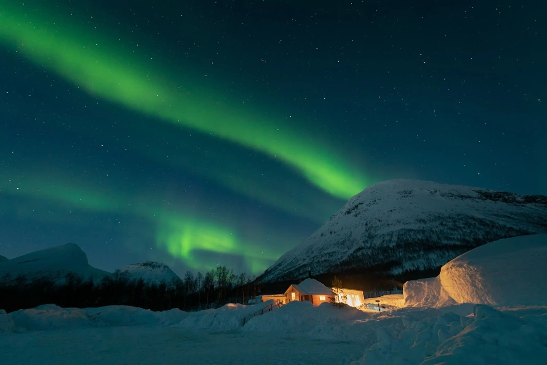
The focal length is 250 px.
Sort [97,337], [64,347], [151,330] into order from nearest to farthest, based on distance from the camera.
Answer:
[64,347] < [97,337] < [151,330]

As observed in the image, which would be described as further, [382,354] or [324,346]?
[324,346]

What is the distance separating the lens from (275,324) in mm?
28984

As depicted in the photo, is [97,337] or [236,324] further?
[236,324]

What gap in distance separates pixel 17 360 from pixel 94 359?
5.09 metres

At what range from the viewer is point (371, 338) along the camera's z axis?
18.9m

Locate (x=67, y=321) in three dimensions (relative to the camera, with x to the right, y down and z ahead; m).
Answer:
(-31.60, 21.35, 37.84)

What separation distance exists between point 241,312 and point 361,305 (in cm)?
2669

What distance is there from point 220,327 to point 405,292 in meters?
29.7

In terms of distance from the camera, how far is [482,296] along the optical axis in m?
24.7

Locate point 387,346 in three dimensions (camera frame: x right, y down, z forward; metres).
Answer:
(4.45, 6.42, 9.63)

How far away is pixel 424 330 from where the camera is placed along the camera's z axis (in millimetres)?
8523

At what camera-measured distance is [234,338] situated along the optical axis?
78.9 ft

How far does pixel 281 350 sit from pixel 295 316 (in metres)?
14.0

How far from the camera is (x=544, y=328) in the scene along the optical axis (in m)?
5.83

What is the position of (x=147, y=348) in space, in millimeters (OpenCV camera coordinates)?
(-9851, 12990, 19328)

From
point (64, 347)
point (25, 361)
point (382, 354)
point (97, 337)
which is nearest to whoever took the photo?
point (382, 354)

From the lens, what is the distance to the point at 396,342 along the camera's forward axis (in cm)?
967

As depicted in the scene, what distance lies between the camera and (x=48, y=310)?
127 ft

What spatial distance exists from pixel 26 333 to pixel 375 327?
136 feet

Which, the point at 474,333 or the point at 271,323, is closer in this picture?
the point at 474,333

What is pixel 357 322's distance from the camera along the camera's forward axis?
23.6 metres

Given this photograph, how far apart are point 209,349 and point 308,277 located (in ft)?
140
